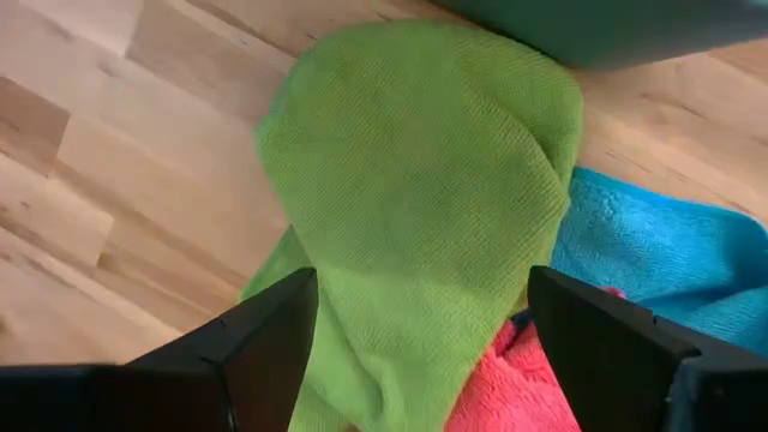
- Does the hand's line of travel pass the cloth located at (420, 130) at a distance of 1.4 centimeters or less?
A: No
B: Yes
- A
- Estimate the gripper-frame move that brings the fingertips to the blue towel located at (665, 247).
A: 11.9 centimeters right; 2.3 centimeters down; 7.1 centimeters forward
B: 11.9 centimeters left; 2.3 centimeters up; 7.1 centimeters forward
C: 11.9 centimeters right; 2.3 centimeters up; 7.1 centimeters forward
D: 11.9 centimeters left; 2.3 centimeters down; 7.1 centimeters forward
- A
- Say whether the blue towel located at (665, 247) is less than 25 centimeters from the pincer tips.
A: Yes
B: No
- A
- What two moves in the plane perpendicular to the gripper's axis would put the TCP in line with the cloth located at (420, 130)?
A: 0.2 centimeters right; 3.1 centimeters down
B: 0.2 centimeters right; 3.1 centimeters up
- B
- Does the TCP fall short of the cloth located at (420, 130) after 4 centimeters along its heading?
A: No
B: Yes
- B
